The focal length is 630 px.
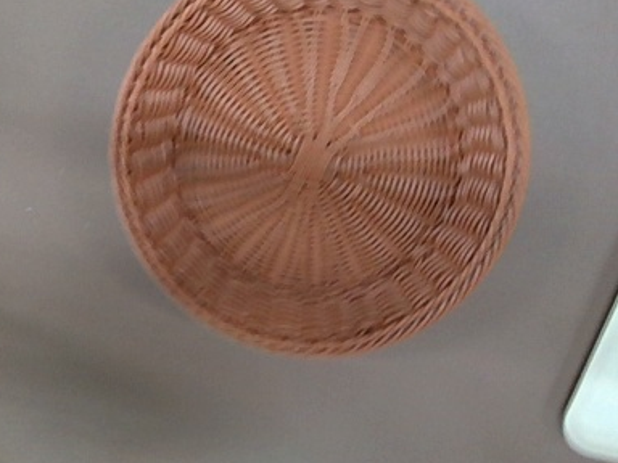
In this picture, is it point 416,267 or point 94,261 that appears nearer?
point 416,267

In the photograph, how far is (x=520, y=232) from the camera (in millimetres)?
514

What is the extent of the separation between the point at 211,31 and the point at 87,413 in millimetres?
375

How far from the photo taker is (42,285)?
21.34 inches

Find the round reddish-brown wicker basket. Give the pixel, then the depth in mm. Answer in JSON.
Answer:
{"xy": [321, 145], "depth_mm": 483}

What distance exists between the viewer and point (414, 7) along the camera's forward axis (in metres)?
0.43

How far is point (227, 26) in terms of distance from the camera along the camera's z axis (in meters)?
0.45

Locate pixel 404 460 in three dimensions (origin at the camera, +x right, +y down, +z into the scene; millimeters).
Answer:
(88, 214, 579)

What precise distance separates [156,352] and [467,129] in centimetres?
32.4

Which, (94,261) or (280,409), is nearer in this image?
(94,261)

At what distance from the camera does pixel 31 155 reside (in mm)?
509

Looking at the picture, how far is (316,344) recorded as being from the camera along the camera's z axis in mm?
490

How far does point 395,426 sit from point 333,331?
13.5 cm

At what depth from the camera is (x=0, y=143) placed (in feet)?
1.66

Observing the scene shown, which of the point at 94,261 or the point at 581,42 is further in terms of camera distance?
the point at 94,261

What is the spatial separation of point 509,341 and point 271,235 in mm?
221

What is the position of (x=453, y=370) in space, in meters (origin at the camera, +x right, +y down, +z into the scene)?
(0.123, 0.121, 0.550)

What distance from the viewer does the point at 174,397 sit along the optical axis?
0.57m
